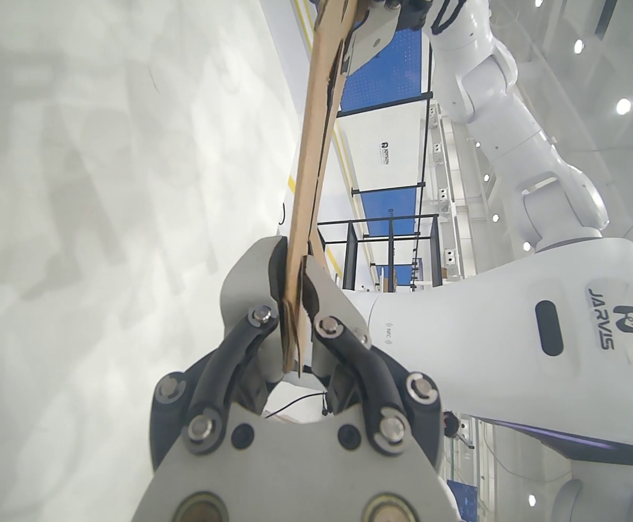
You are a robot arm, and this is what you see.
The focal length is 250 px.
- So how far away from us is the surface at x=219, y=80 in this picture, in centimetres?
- roughly 31.3 centimetres
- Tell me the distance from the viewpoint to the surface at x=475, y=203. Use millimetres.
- roughly 5146 millimetres
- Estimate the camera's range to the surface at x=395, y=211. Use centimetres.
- roughly 393.1 centimetres
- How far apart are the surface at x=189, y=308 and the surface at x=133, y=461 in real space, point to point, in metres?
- roughly 0.141 metres
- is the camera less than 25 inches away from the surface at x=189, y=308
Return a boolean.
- true
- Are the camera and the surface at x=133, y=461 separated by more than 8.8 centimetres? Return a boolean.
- true
